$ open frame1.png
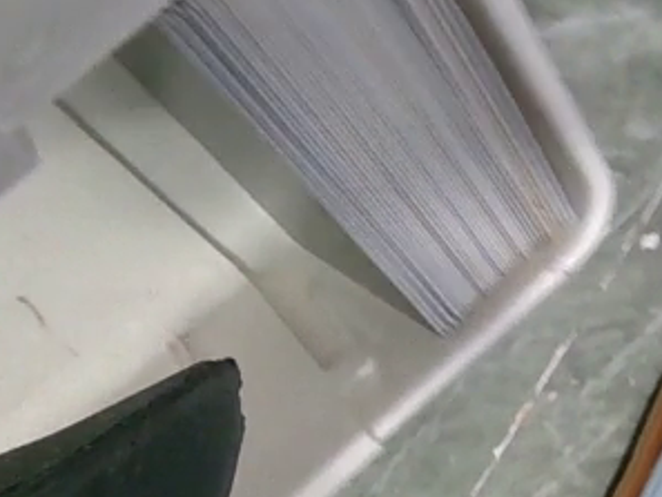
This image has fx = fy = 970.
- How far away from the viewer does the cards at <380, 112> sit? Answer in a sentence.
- The cards at <380, 112> appear at a camera distance of 16 centimeters.
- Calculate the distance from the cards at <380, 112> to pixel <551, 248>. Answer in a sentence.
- A string stretched from the cards at <380, 112> to pixel <551, 248> would measure 5 centimeters.
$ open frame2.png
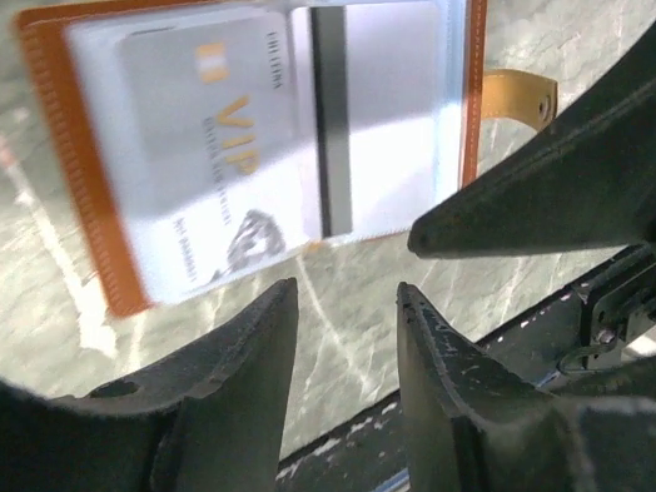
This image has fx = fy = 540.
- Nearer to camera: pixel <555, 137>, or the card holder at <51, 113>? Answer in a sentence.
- In the comparison between pixel <555, 137> and the card holder at <51, 113>, the closer to the camera is pixel <555, 137>.
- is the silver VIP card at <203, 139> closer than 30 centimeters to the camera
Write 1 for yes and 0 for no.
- 1
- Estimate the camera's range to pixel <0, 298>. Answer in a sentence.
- From the viewpoint of this photo, pixel <0, 298> is 18 centimeters away.
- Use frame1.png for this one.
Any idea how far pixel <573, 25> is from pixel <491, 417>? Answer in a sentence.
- Going straight from pixel <573, 25> to pixel <491, 417> covers 13 centimeters.
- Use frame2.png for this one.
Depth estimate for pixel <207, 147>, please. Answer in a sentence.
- The estimated depth of pixel <207, 147> from the camera is 18 centimeters.
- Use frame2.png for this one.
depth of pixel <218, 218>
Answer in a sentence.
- The camera sees pixel <218, 218> at a depth of 19 centimeters.
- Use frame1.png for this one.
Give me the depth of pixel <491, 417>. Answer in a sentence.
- The scene depth at pixel <491, 417> is 30 centimeters.
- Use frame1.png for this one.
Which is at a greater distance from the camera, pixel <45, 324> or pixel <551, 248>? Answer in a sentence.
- Depth comparison of pixel <45, 324> and pixel <551, 248>: the farther is pixel <45, 324>.
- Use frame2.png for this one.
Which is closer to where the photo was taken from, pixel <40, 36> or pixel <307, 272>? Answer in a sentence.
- Between pixel <40, 36> and pixel <307, 272>, the one that comes first in depth is pixel <40, 36>.
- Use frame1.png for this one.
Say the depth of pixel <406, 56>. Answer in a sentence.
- The distance from the camera to pixel <406, 56> comes out to 16 centimeters.
